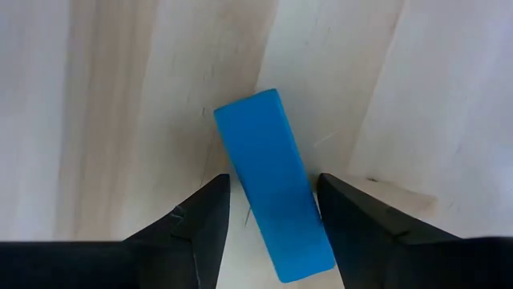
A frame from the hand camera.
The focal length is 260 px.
Input: Should the TCP slide left or right to align with the small solid blue rectangular brick at <253, 128>? Tell me briefly.
Output: That's left.
Input: Teleop check: in the wrist view, should I jog up or down to line up with the small solid blue rectangular brick at <253, 128>, and how far (m)? Tell me briefly.
Output: 0.028 metres up.
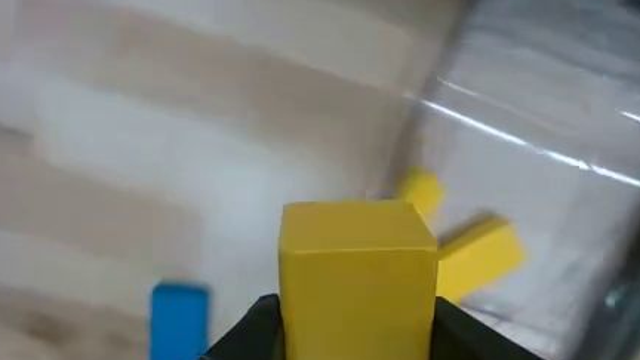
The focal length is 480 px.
Input: Should the TCP slide left or right to align with the yellow block at <422, 190>? Tell me briefly.
Output: That's right.
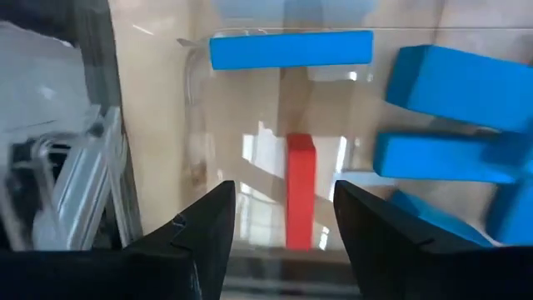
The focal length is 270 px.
Input: Should the TCP slide left or right to align with the blue rectangular block at <510, 220>? Tell me briefly.
Output: That's right.
